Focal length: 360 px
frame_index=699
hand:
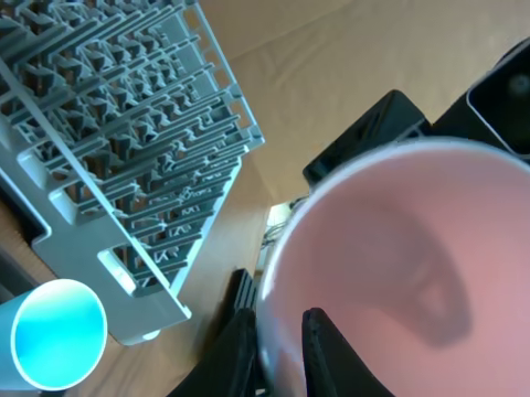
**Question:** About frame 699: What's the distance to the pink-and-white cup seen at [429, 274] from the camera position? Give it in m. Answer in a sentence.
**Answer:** The pink-and-white cup seen at [429, 274] appears at a camera distance of 0.126 m.

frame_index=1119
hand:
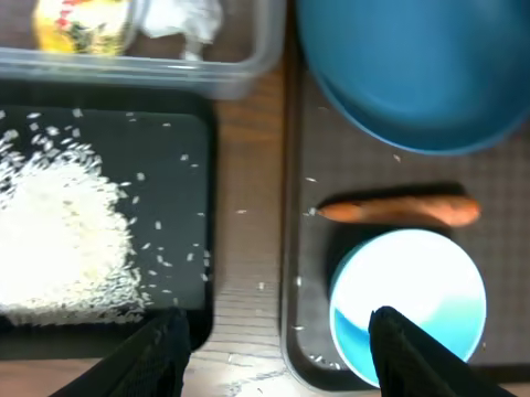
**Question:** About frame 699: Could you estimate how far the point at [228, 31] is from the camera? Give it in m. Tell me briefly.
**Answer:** The point at [228, 31] is at a depth of 0.803 m.

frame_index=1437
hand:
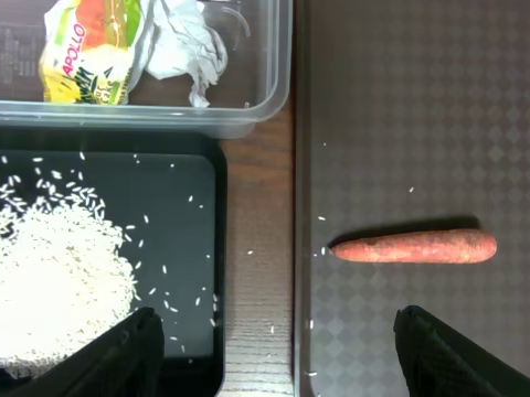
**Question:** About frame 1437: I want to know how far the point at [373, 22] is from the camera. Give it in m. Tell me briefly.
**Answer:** The depth of the point at [373, 22] is 0.296 m.

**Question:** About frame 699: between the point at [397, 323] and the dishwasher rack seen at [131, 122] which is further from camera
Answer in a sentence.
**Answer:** Between the point at [397, 323] and the dishwasher rack seen at [131, 122], the more distant from the lens is the dishwasher rack seen at [131, 122].

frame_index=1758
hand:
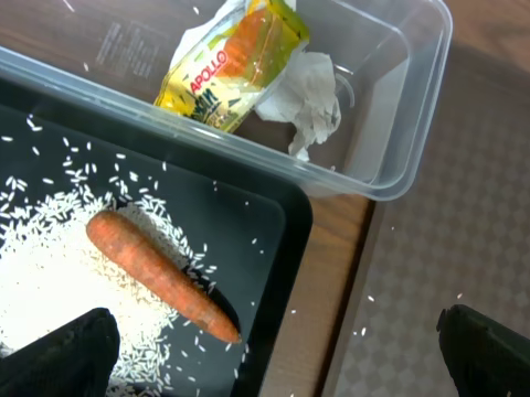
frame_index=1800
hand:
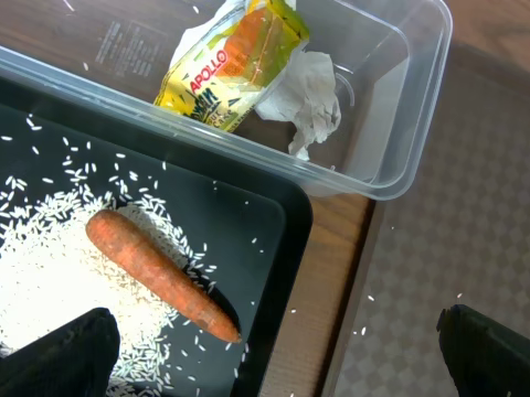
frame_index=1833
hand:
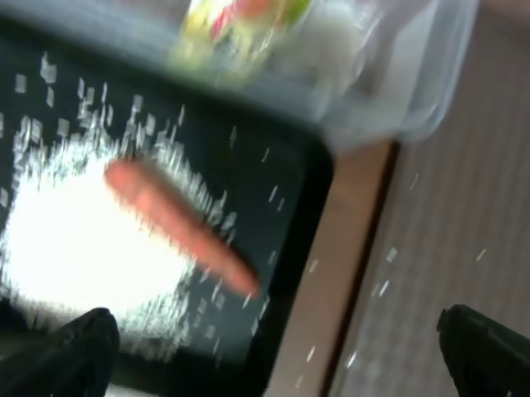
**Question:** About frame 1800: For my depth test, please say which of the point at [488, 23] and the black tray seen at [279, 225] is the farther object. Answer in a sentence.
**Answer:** Between the point at [488, 23] and the black tray seen at [279, 225], the more distant from the lens is the point at [488, 23].

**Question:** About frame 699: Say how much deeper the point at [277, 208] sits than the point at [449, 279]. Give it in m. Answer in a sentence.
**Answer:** From the camera, the point at [277, 208] is more distant than the point at [449, 279] by 0.922 m.

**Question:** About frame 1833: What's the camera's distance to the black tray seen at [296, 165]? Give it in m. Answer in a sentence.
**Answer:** Along the camera's viewing axis, the black tray seen at [296, 165] is 0.271 m out.

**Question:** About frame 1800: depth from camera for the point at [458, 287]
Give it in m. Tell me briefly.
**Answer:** The point at [458, 287] sits 0.294 m from the camera.

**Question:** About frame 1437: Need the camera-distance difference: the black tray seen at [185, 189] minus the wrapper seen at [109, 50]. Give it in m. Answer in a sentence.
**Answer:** The distance from the camera to the black tray seen at [185, 189] exceeds that to the wrapper seen at [109, 50] by 0.054 m.

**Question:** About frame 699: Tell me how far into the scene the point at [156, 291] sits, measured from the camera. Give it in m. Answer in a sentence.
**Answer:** From the look of it, the point at [156, 291] is 0.368 m from the camera.

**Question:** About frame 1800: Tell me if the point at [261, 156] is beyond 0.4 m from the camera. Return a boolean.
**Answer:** false

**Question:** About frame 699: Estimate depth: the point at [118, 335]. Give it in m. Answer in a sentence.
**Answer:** The camera is separated from the point at [118, 335] by 0.404 m.

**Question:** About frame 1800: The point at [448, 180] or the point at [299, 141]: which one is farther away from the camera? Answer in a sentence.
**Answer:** Of the two, the point at [448, 180] and the point at [299, 141], the farther is the point at [448, 180].

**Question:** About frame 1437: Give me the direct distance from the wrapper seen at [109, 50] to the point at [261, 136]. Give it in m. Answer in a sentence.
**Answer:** Measured in 3D, the distance from the wrapper seen at [109, 50] to the point at [261, 136] is 0.121 m.

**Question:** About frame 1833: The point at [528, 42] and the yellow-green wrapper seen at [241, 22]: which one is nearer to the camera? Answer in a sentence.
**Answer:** Of the point at [528, 42] and the yellow-green wrapper seen at [241, 22], the one in front from the camera's view is the yellow-green wrapper seen at [241, 22].

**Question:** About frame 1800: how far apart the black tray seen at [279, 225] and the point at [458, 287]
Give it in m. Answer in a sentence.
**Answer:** From the black tray seen at [279, 225] to the point at [458, 287] it is 0.161 m.

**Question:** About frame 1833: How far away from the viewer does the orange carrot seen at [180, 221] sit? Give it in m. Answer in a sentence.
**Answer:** The picture puts the orange carrot seen at [180, 221] at a depth of 0.232 m.

